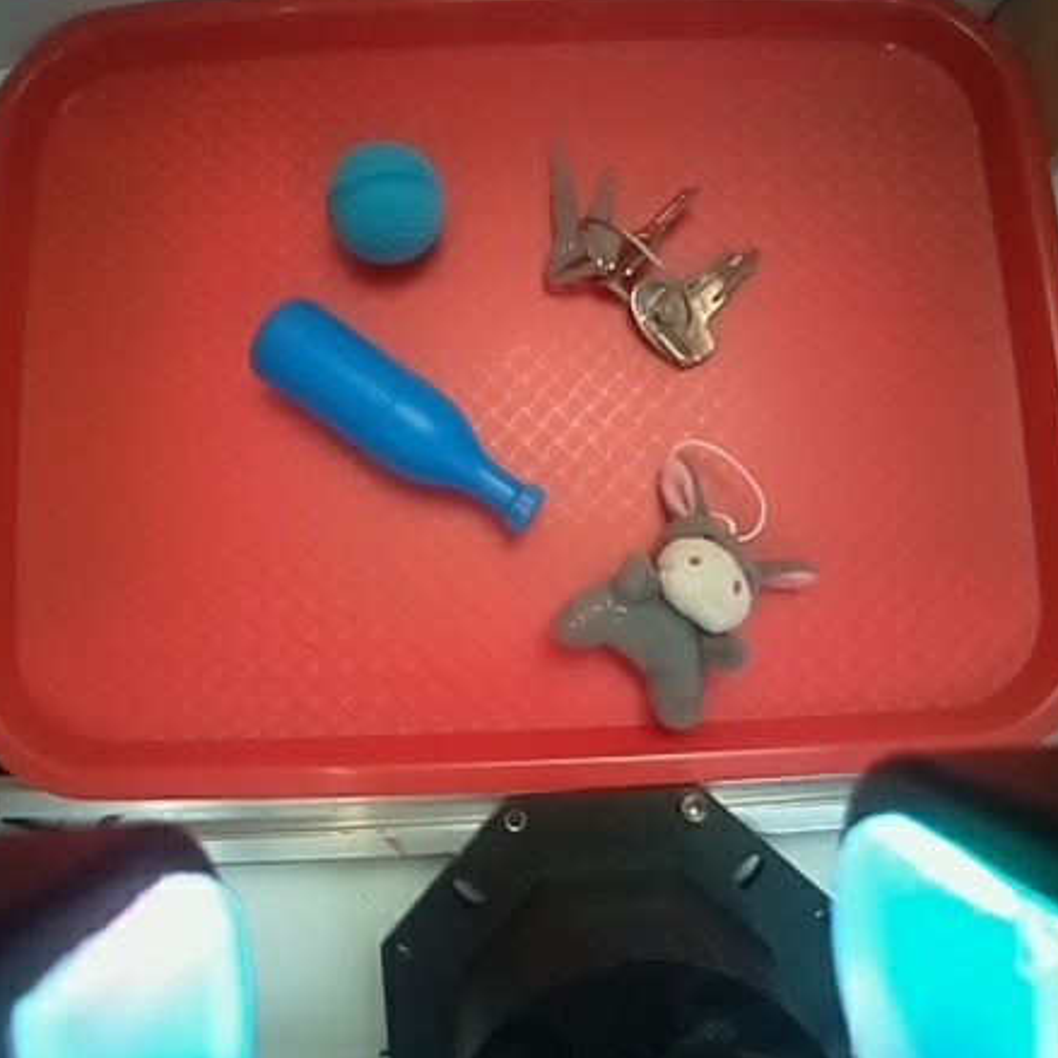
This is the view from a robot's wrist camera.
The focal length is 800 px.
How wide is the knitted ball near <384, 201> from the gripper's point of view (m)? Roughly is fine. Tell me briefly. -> Width-wise, the knitted ball near <384, 201> comes in at 0.04 m.
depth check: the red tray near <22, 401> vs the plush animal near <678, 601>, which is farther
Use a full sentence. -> Out of the red tray near <22, 401> and the plush animal near <678, 601>, the one further from the camera is the red tray.
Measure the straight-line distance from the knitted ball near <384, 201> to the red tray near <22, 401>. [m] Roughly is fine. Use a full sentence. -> Between the knitted ball near <384, 201> and the red tray near <22, 401>, the distance is 0.15 m.
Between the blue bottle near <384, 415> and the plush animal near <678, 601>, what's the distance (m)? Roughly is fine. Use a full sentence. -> The direct distance between the blue bottle near <384, 415> and the plush animal near <678, 601> works out to 0.11 m.
